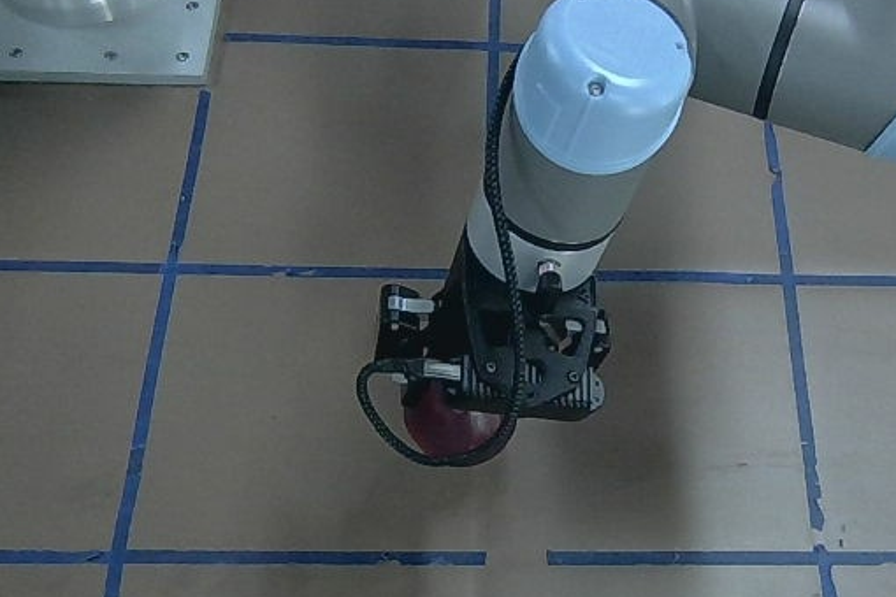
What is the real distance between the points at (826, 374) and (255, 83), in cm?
54.3
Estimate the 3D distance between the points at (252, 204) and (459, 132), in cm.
18.2
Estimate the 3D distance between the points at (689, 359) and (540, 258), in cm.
33.4
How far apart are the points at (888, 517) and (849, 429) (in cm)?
7.5
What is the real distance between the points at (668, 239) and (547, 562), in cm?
29.7
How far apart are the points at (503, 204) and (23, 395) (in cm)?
48.3
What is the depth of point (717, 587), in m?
0.85
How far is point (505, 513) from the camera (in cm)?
86.6
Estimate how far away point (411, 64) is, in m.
1.08
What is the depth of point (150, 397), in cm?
90.6
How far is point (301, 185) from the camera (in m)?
1.01
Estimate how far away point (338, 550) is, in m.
0.85
